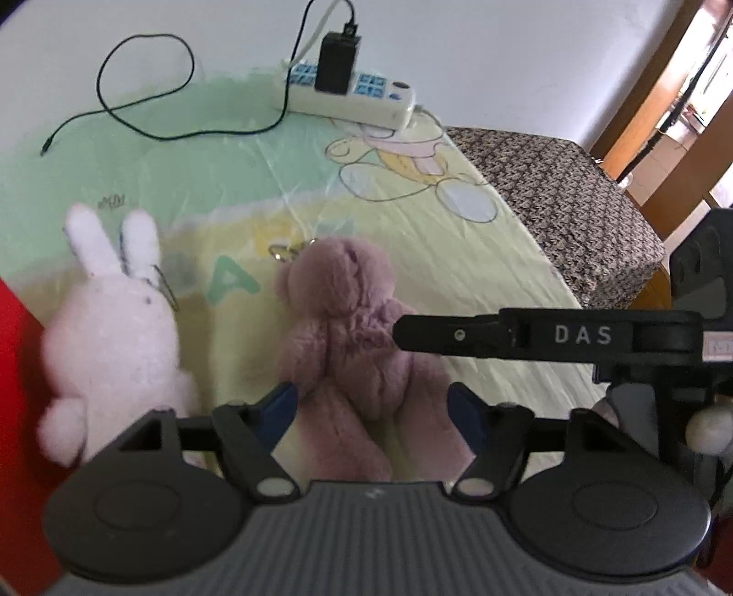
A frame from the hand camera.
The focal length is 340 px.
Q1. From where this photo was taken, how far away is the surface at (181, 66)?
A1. About 31.4 centimeters.

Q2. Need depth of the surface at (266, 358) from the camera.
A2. About 19.2 centimeters.

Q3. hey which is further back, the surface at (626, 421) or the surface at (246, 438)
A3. The surface at (626, 421).

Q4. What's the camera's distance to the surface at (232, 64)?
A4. About 35.4 centimeters.

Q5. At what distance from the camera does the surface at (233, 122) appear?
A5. About 30.5 centimeters.

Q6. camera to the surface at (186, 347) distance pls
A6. About 18.1 centimeters.

